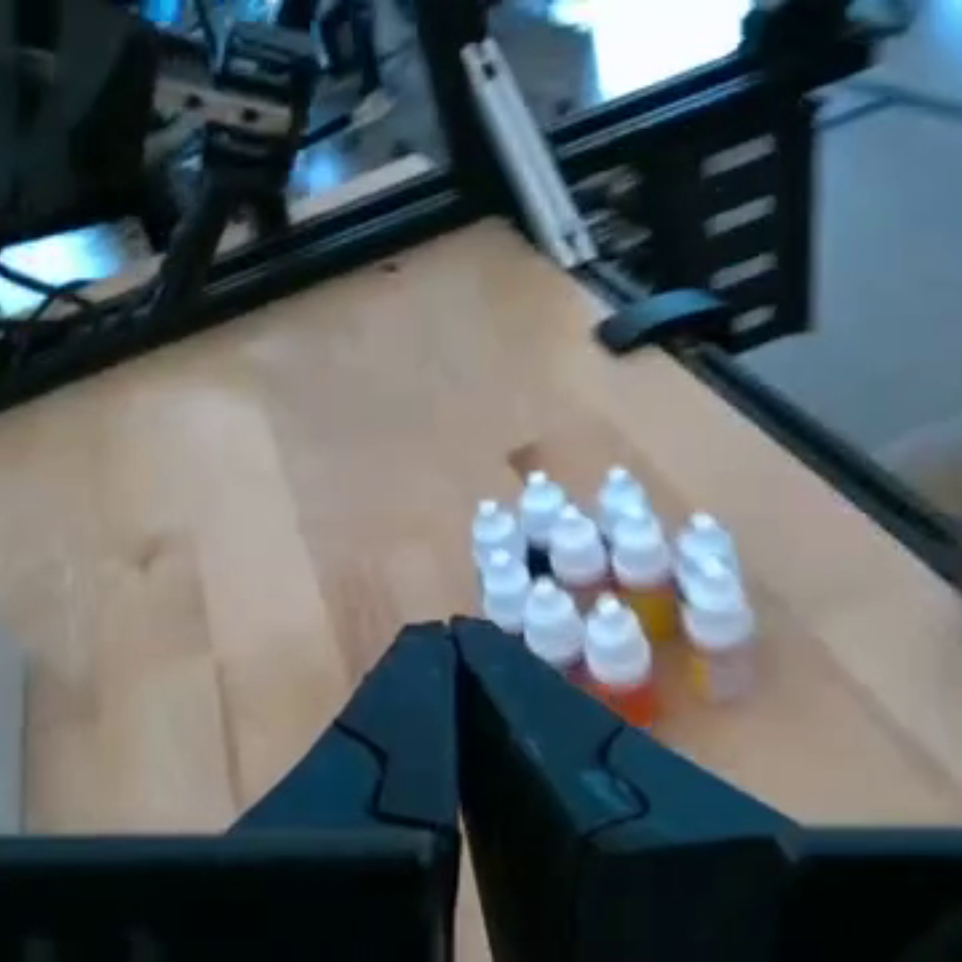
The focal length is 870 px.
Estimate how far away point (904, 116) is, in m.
2.13
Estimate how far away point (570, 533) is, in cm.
26.7
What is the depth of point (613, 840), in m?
0.06
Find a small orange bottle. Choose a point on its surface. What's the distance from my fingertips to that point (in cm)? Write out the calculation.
Where the fingertips would meet: at (440, 641), depth ~ 11.0 cm
Small orange bottle: at (615, 645), depth ~ 23.5 cm
Forward = object depth - fingertip depth = 23.5 - 11.0 = 12.5 cm
Right of the fingertips ~ 5.9 cm
Down from the fingertips ~ 2.3 cm
Straight-line distance = sqrt(forward**2 + right**2 + down**2) = sqrt(12.5**2 + 5.9**2 + 2.3**2) = 14.0 cm
